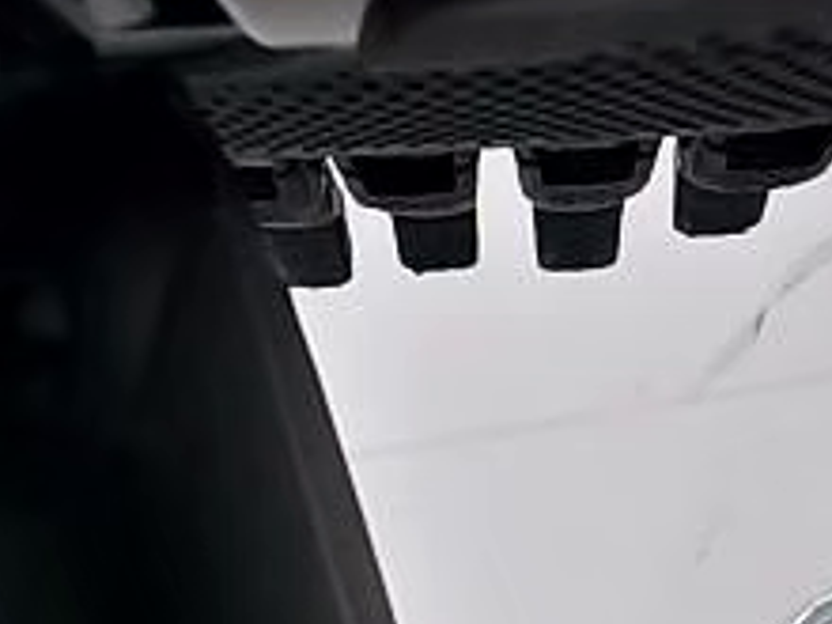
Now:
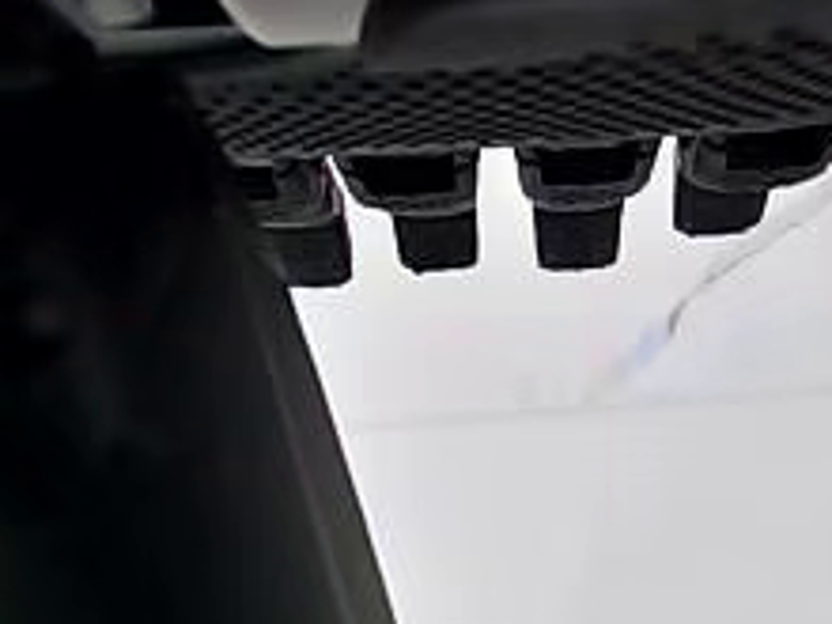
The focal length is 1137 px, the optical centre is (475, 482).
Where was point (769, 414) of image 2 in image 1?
out of view
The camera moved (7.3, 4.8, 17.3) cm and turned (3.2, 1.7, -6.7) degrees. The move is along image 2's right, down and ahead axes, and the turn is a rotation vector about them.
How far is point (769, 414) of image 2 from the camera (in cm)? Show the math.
Same point in image 1: out of view, so can't triangulate
Depth by eye ≈ 62.3 cm
